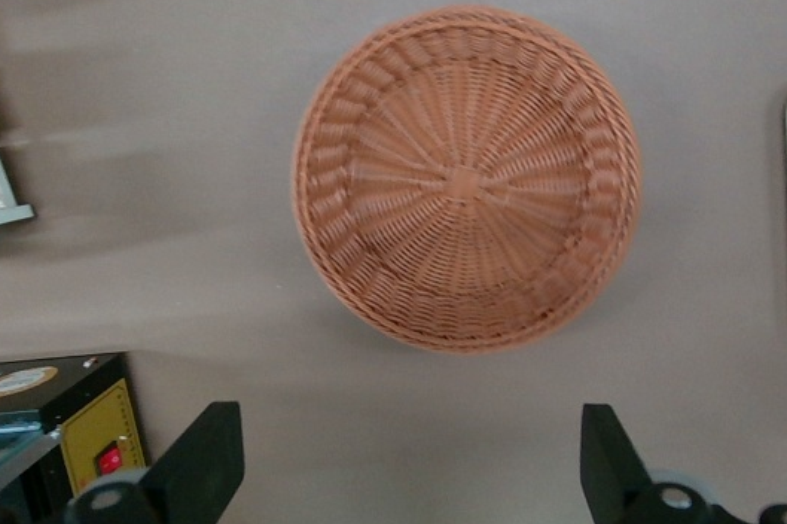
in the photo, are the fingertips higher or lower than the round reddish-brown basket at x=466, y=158 lower
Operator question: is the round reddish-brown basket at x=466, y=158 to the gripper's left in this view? nope
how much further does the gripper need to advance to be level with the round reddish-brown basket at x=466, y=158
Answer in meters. 0.375 meters
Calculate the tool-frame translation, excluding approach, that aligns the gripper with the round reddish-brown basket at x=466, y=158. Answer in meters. 0.021 meters right and 0.053 meters up
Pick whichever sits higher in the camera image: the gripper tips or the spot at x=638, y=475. the gripper tips
